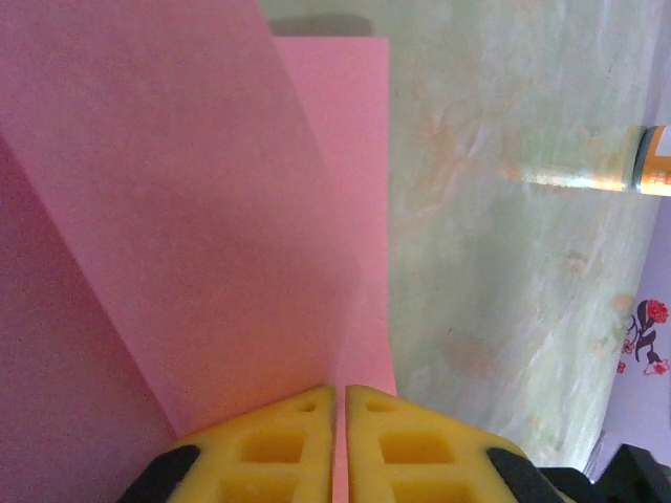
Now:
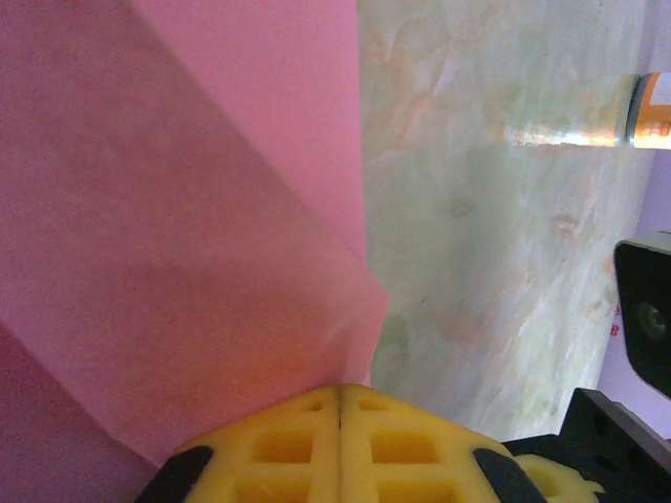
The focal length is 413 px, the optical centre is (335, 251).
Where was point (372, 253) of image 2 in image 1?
[413, 288]
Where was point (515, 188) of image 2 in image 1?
[531, 232]
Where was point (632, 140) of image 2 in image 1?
[639, 187]
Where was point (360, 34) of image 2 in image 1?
[416, 115]
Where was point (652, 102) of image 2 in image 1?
[657, 153]
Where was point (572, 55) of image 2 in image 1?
[584, 115]
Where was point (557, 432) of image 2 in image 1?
[563, 466]
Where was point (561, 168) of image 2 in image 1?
[572, 213]
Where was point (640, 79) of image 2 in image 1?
[646, 130]
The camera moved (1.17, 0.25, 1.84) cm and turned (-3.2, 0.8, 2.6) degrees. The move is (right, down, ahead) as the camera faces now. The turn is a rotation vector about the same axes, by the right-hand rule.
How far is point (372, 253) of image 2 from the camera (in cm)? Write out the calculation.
Match in image 1: (413, 288)
Lens distortion: small
Without the rotation = (413, 288) rotated by (3.2, -0.8, -2.6) degrees = (408, 261)
Parallax in x = 408 − 372 = 36 px
Pixels from centre = 408 − 335 = 73 px
Depth = (focal length × move right − pixels from centre × move ahead) ÷ parallax = (413 × 1.17 − 73 × 1.84) ÷ 36 = (483.21 − 134.32) ÷ 36 = 348.89 ÷ 36 = 9.7 cm
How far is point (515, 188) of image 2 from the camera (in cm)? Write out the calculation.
Match in image 1: (531, 232)
Lens distortion: small
Without the rotation = (531, 232) rotated by (3.2, -0.8, -2.6) degrees = (523, 200)
Parallax in y = 200 − 188 = 12 px
Pixels from centre = 200 − 251 = -51 px
Depth = (focal length × move down − pixels from centre × move ahead) ÷ parallax = (413 × 0.25 − (-51) × 1.84) ÷ 12 = (103.25 − (-93.84)) ÷ 12 = 197.09 ÷ 12 = 16.4 cm
